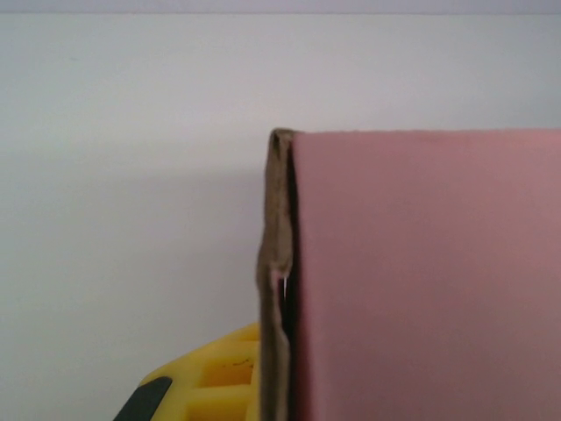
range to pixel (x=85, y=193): 24.8 centimeters
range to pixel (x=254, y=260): 23.8 centimeters
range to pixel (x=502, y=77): 42.0 centimeters
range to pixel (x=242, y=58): 36.7 centimeters
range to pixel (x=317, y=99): 34.5 centimeters
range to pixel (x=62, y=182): 25.1 centimeters
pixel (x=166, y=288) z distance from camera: 21.8 centimeters
